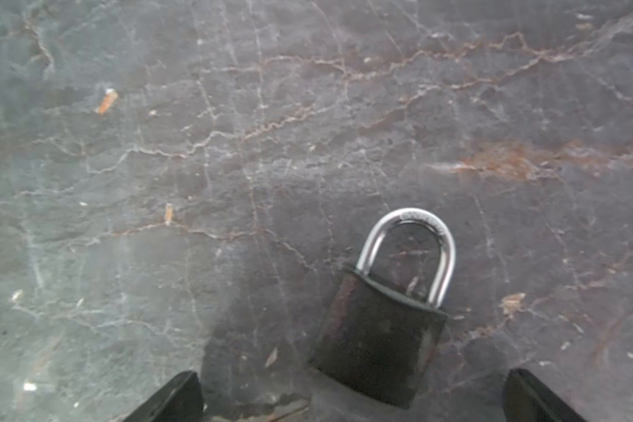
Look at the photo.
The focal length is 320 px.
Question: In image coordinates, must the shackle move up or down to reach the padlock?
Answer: down

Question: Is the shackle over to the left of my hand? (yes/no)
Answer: no

